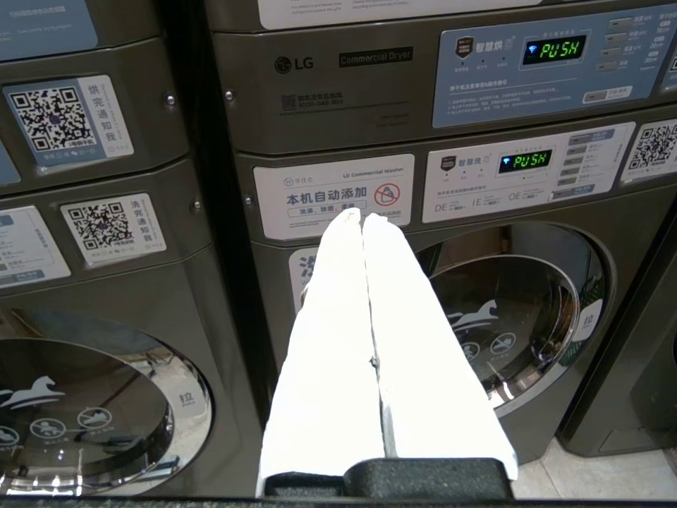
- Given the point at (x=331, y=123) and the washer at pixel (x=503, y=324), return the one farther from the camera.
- The washer at pixel (x=503, y=324), I'd say.
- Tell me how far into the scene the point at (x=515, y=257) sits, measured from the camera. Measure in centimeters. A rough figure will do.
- It's roughly 72 cm from the lens.
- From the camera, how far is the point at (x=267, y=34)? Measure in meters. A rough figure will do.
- About 0.44 m from the camera.
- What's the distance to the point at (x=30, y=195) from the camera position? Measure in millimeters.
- Close to 485 mm.
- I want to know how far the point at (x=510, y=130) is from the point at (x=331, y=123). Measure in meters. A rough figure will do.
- Somewhere around 0.22 m.
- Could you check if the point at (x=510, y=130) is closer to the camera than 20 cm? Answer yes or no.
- No
